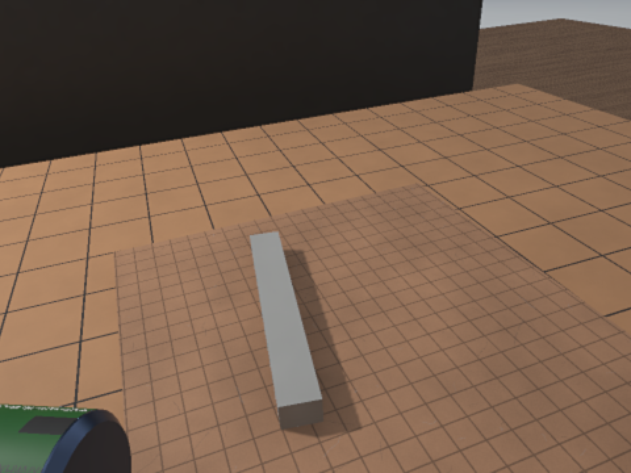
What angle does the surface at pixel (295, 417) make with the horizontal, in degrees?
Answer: 90°.
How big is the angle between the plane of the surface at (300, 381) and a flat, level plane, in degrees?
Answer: 0°.
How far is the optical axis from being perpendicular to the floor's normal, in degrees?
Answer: 31°.
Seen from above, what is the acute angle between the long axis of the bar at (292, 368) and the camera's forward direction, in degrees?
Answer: 10°.
